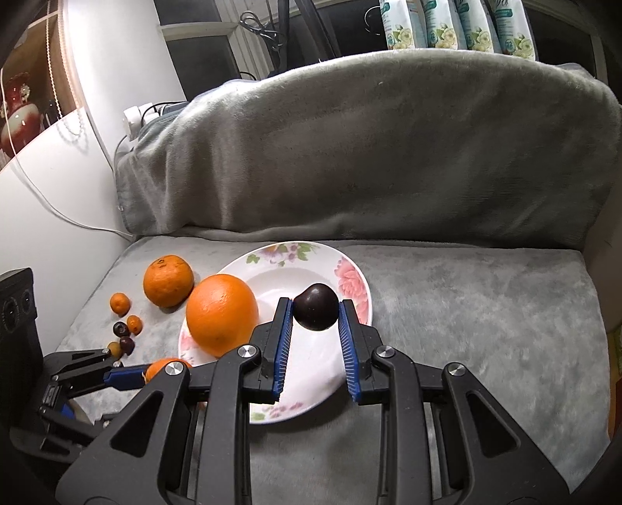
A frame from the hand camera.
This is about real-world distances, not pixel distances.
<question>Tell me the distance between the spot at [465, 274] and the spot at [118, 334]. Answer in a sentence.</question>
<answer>As the crow flies, the spot at [465, 274] to the spot at [118, 334] is 17.0 inches.</answer>
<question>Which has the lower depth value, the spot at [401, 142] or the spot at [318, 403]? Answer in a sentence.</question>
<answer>Comparing the spot at [401, 142] with the spot at [318, 403], the nearer to the camera is the spot at [318, 403].</answer>
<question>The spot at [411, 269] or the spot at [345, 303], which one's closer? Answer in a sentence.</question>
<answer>Looking at the spot at [345, 303] and the spot at [411, 269], the camera sits closer to the spot at [345, 303].</answer>
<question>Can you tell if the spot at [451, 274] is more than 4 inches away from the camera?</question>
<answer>Yes</answer>
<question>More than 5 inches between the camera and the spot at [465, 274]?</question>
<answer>Yes</answer>
